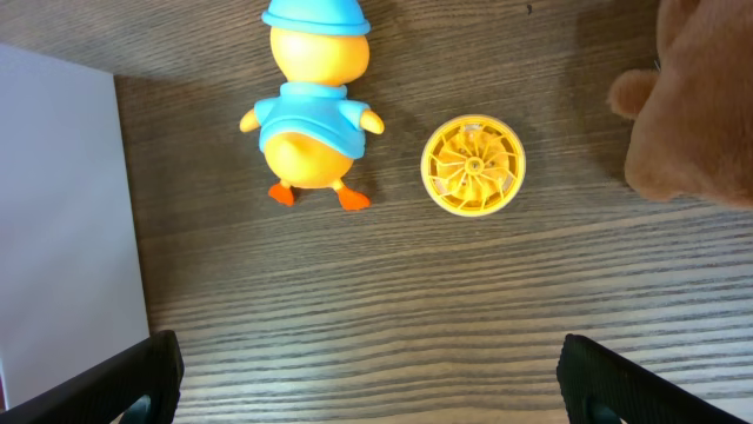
Going straight to the brown plush toy from the duck, does the wrist move toward the image's right or left side? Right.
If a card slides sideways across the lens and the brown plush toy is still visible after the yellow disc is hidden, which side did the card come from, left or right? Left.
